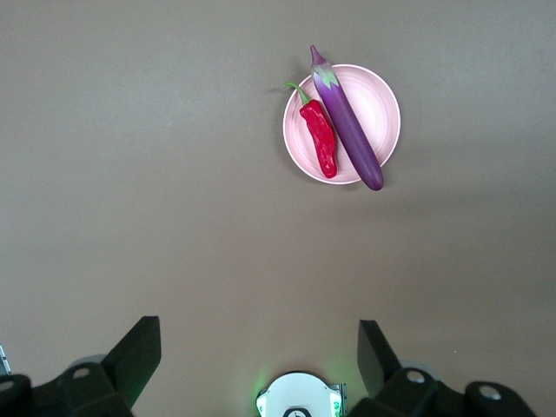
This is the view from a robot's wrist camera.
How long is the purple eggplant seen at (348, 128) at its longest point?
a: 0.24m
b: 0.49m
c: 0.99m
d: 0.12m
a

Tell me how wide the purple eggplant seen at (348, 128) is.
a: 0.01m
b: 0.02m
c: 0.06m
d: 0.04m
d

